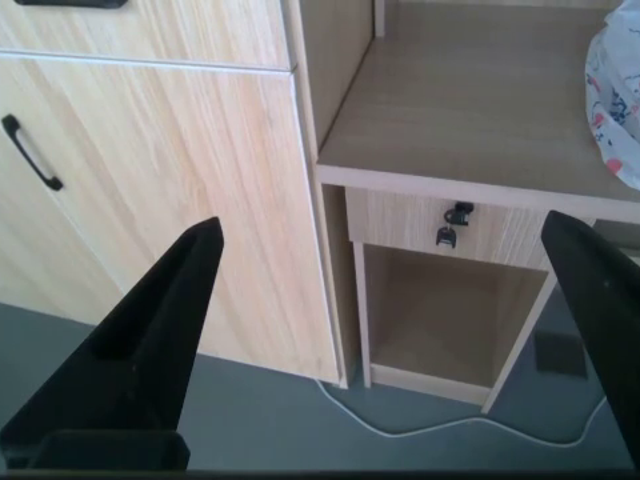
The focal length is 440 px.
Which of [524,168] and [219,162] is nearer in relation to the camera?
[524,168]

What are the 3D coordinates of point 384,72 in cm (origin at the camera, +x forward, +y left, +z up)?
(61.0, -9.2, 23.2)

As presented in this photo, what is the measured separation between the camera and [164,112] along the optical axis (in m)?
0.502

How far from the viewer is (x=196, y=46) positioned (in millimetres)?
429

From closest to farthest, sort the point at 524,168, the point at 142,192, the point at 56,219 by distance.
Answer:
the point at 524,168 → the point at 142,192 → the point at 56,219

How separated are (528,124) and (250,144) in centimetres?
33.1

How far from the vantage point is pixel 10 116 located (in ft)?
1.877

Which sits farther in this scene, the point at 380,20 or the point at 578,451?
the point at 578,451

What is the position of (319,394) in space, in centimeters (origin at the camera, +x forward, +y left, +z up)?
(99.2, -0.2, -35.4)

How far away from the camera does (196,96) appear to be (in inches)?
18.61

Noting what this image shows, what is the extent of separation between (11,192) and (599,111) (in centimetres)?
83.8

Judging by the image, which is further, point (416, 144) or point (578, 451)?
point (578, 451)

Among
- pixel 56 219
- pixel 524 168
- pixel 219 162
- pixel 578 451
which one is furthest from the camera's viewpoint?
pixel 578 451

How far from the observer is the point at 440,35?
0.661 metres

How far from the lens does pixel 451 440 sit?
0.922 metres

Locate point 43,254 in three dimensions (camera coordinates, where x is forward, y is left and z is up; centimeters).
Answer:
(85.3, 52.1, -2.8)

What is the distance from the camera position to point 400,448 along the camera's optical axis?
36.14 inches

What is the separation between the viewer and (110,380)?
80 mm

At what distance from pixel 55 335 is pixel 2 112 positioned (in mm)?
701

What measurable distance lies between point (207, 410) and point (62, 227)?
49.8 centimetres

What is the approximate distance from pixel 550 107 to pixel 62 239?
795 millimetres

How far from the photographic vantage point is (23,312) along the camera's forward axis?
1.147 m

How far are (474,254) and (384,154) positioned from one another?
178 mm
